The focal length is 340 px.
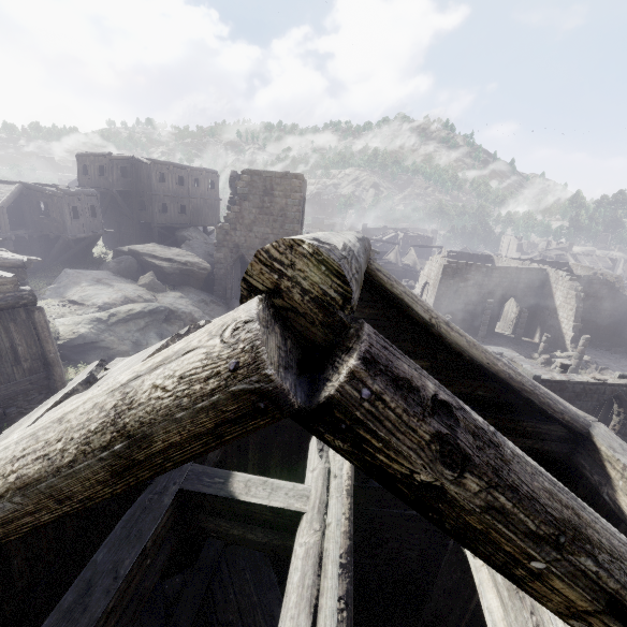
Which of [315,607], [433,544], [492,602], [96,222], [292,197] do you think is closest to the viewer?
[315,607]

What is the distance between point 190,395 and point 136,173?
123 ft

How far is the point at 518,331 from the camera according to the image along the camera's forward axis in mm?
32158

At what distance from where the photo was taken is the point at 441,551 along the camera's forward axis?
773 cm

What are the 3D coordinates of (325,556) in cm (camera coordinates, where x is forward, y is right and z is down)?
(340, 12, 245)

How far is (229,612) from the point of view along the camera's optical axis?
6022mm

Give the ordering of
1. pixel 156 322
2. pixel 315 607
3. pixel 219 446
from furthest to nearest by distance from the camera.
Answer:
1. pixel 156 322
2. pixel 315 607
3. pixel 219 446

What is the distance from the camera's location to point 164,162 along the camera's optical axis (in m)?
32.6

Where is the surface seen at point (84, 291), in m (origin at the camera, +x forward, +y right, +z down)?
(18.75, -12.60, -1.20)

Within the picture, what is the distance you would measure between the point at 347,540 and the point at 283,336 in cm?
337

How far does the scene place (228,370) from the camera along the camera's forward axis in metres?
1.07

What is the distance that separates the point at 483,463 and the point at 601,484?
617cm

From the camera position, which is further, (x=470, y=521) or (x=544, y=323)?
(x=544, y=323)

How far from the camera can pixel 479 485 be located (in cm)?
114

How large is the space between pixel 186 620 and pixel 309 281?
7.47m

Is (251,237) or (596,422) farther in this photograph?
(251,237)

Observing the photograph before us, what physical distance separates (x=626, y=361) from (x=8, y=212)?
53.7 metres

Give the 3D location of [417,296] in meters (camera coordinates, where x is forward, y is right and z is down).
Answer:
(5.84, 1.75, -0.28)

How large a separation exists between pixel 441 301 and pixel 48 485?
35.3 m

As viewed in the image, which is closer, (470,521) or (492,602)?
(470,521)

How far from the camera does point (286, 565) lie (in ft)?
27.4

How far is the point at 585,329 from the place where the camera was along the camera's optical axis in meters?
35.5

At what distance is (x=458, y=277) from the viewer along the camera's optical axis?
33.4 m
